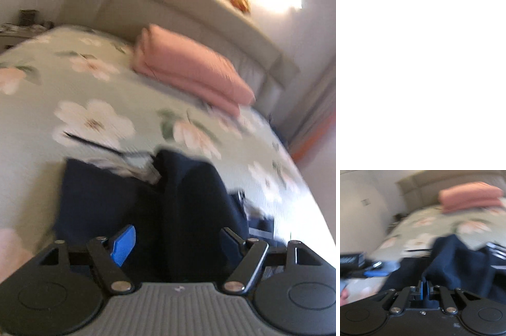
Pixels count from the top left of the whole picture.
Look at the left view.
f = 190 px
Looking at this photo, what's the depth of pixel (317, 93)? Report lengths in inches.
55.8 inches

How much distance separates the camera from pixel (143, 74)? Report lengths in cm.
73.7 centimetres

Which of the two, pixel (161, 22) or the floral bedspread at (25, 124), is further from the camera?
Pixel (161, 22)

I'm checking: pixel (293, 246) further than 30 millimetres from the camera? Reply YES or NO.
YES

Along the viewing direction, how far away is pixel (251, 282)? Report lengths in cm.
5.7 centimetres

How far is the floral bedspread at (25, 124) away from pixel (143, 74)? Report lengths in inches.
22.3 inches

